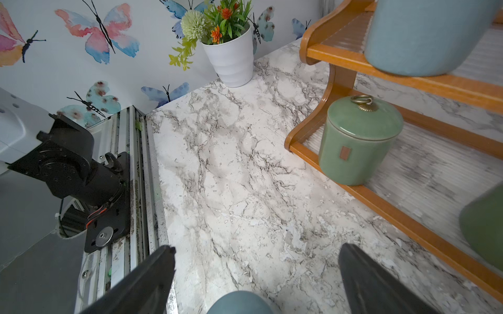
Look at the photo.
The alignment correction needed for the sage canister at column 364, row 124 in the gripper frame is 11.8 cm to the right and 3.1 cm up.
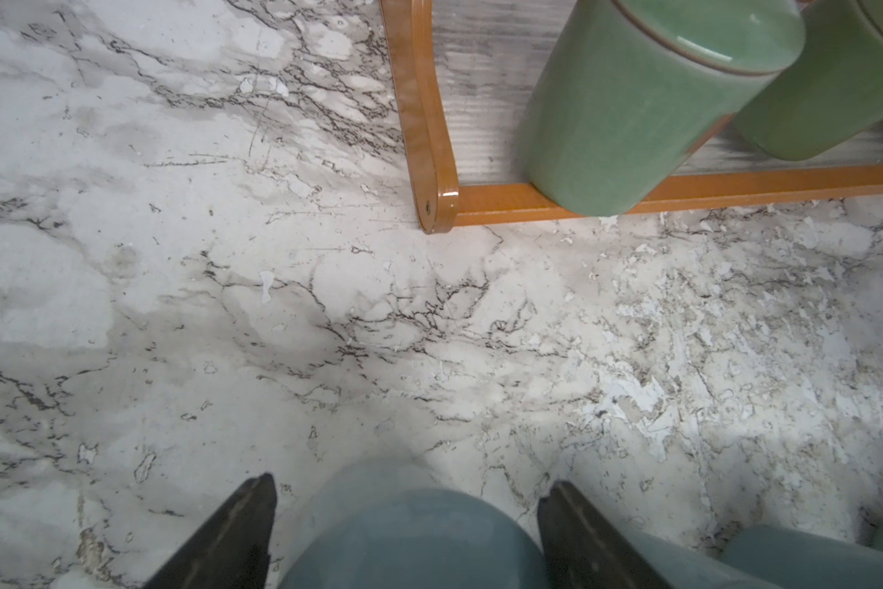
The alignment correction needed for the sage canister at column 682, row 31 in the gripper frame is 8.8 cm to the right and 10.2 cm up.
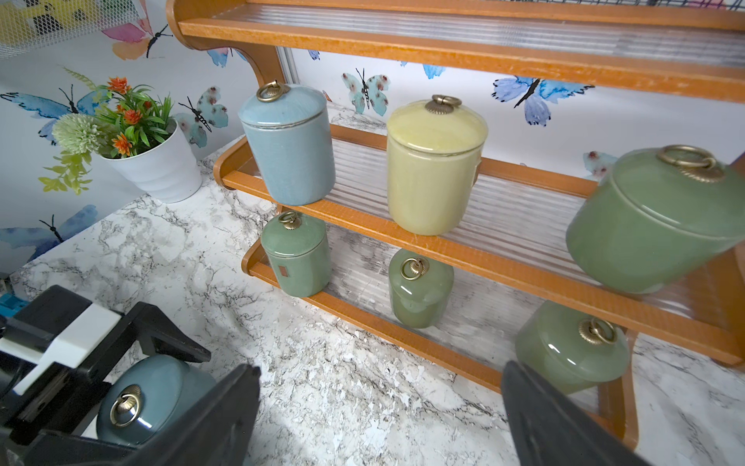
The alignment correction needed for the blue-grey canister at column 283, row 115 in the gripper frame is 7.7 cm to the left and 7.2 cm up.
